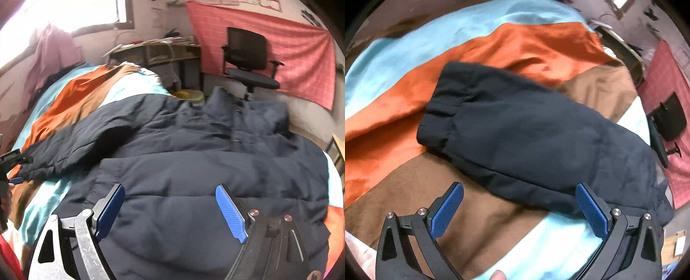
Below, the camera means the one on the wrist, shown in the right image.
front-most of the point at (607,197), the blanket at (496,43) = The point at (607,197)
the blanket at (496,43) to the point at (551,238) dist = 28 cm
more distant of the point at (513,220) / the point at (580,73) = The point at (580,73)
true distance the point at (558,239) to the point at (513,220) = 6 cm
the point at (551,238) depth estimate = 13 cm
